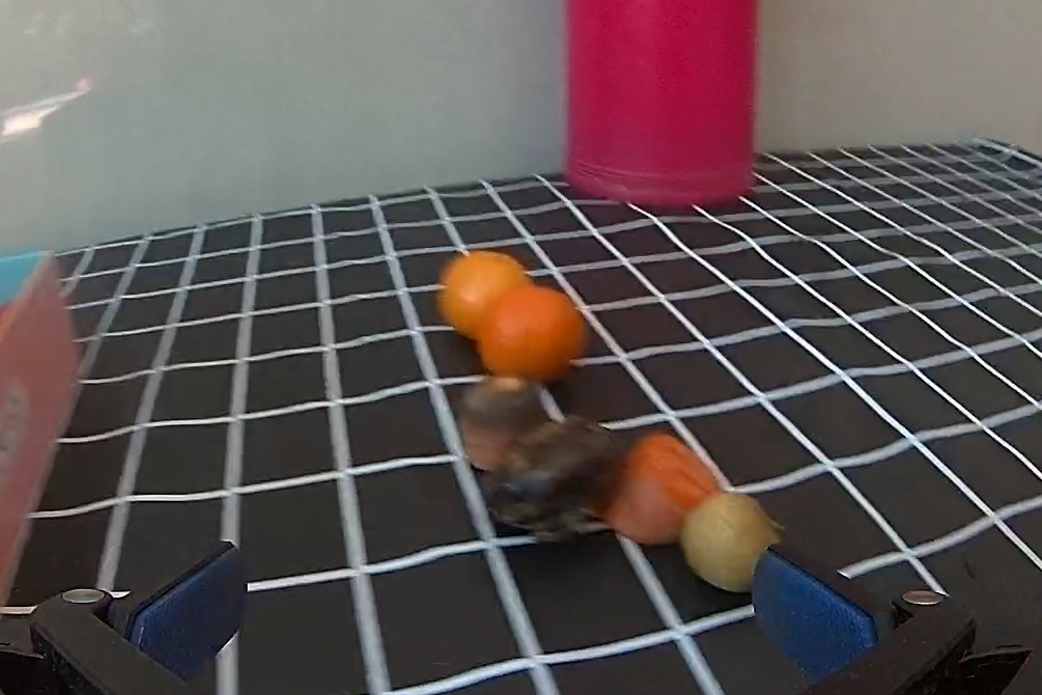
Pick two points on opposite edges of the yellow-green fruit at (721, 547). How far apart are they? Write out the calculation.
True span ≈ 2.4 cm
Opposite edges: (703, 580), (750, 498)
Apparent span = √((750 − 703)² + (580 − 498)²) = 95 px
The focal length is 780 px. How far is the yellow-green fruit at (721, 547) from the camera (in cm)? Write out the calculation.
Distance = focal length × true span ÷ apparent span = 780 × 2.4 ÷ 95 = 19.7 cm
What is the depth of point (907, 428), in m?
0.253
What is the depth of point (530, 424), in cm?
23.8
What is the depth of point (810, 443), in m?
0.250
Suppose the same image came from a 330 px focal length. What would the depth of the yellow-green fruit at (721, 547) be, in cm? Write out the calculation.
Distance = focal length × true span ÷ apparent span = 330 × 2.4 ÷ 95 = 8.3 cm
